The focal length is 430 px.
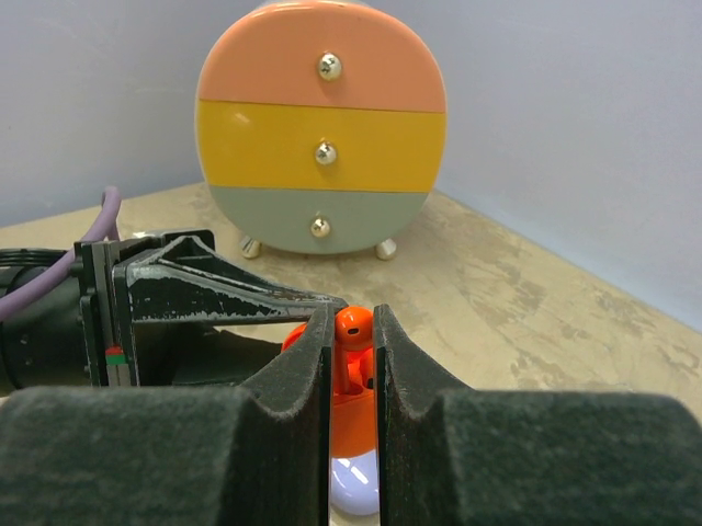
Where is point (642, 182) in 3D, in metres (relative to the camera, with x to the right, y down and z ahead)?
(0.315, -0.096, 0.472)

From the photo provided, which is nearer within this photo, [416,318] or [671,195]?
[416,318]

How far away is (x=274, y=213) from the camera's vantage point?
1.410 feet

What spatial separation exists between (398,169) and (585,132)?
253 millimetres

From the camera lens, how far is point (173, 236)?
26.0 cm

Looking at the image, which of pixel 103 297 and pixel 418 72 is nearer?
pixel 103 297

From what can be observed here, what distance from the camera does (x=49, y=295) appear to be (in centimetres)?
17.3

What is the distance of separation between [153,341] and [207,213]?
0.42m

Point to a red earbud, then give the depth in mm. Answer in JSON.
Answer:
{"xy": [353, 327], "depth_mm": 144}

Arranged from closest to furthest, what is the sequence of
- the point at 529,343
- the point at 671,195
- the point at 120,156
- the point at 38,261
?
the point at 38,261 < the point at 529,343 < the point at 671,195 < the point at 120,156

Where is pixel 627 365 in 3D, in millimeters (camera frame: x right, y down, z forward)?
(252, 91, 399)

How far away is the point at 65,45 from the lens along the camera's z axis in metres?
0.48

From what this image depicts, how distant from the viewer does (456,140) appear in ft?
2.12

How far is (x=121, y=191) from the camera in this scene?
59.3cm

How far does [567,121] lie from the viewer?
51.3cm

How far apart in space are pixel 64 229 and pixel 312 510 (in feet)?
1.80

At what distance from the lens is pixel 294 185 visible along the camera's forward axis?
1.349 ft

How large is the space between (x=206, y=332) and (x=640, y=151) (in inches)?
19.20
